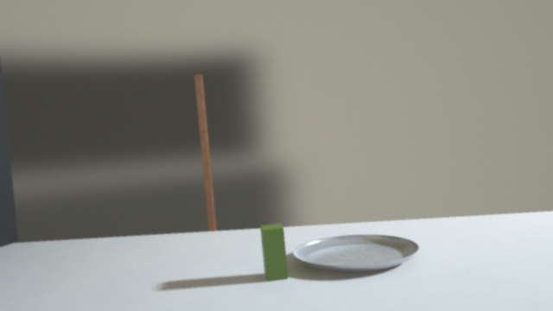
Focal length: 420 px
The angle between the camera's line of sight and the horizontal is 1°.
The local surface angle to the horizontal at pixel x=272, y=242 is 90°.
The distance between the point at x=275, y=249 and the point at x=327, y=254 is 11.5 cm.
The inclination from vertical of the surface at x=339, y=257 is 90°.
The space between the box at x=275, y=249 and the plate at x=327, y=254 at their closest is 1.8 cm.
